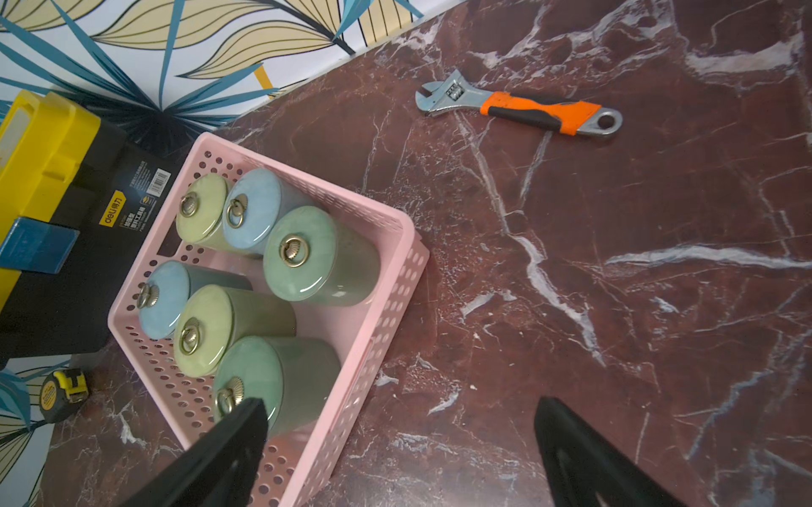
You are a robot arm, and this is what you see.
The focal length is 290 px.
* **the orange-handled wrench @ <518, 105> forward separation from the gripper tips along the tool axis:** 243 mm
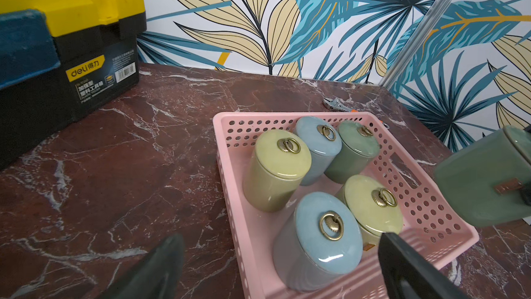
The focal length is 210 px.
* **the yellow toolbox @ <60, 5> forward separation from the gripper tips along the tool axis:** 184 mm
